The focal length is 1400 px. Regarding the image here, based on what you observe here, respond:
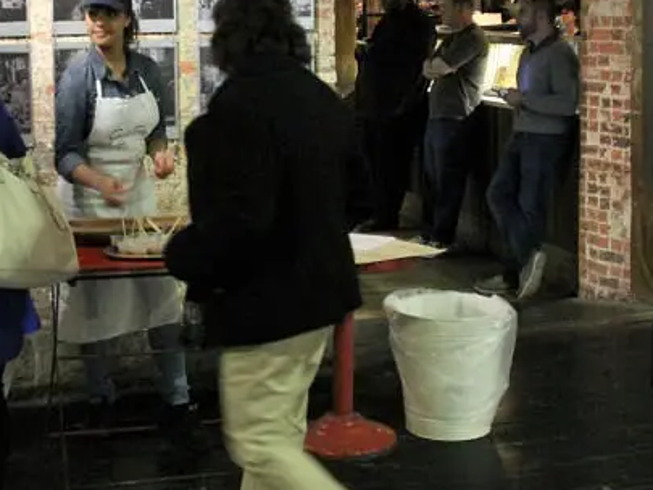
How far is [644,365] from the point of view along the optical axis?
649 centimetres

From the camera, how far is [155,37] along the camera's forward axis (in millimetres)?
5910

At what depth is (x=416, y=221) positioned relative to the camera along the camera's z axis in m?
10.3

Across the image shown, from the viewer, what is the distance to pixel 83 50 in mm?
5747

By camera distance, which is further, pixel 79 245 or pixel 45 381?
pixel 45 381

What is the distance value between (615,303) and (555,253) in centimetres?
74

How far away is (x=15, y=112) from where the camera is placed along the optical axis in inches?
226

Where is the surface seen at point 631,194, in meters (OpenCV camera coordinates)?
(1.62, -0.28, 7.58)

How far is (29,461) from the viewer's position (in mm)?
5153

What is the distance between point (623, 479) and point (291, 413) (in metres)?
1.70

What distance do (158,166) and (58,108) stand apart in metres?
0.44

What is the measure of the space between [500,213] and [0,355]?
4.48 m

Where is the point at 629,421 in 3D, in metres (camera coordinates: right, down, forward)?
(1.19, 0.69, 5.65)

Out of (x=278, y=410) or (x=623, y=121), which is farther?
(x=623, y=121)

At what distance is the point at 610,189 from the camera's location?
25.3 feet

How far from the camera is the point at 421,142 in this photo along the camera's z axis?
33.1ft

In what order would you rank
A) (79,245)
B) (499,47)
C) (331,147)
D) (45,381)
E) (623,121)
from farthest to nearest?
(499,47), (623,121), (45,381), (79,245), (331,147)

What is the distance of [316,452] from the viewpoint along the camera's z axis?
17.1ft

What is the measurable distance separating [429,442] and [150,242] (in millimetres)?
1386

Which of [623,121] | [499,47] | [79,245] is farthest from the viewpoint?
[499,47]

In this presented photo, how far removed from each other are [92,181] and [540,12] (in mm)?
3349

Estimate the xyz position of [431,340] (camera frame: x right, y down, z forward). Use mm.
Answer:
(383, 350, 5212)

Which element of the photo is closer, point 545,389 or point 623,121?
point 545,389
